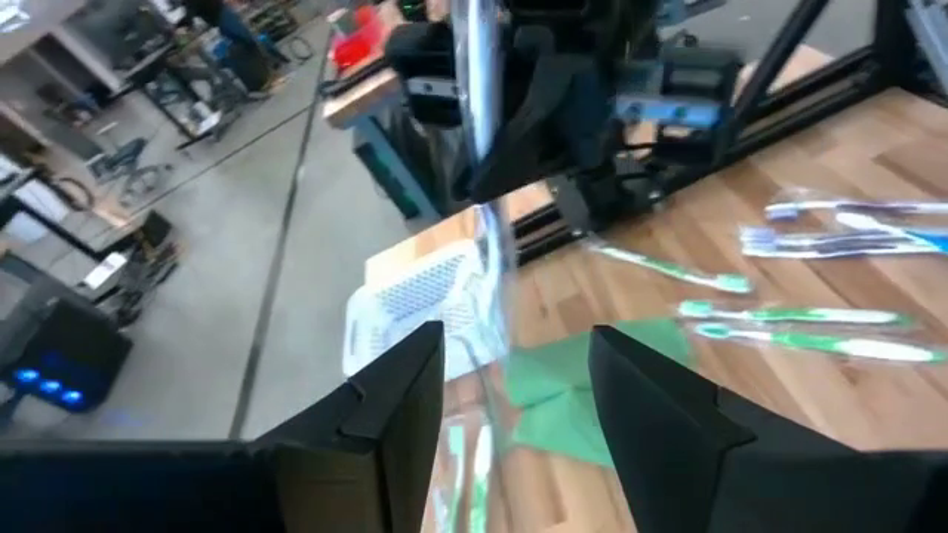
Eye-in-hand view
Operator: In the gripper frame, where vertically is the green cloth at (548, 375) compared with the gripper's line of pointing?
A. 222 millimetres up B. 222 millimetres down
Robot: B
Operator: If the gripper were to line up with the green cloth at (548, 375), would it shift left or right?
A. left B. right
Robot: B
Operator: how much to nudge the hand left or right for the toothbrush at (853, 347)
A. 315 millimetres left B. 315 millimetres right
Robot: B
Operator: please estimate depth for the green cloth at (548, 375)
A. 885 millimetres B. 2679 millimetres C. 508 millimetres D. 1539 millimetres
Robot: C
Operator: What's the remaining forward stroke to the toothbrush at (853, 347)?
A. 1235 millimetres B. 267 millimetres C. 2654 millimetres D. 575 millimetres
Robot: B
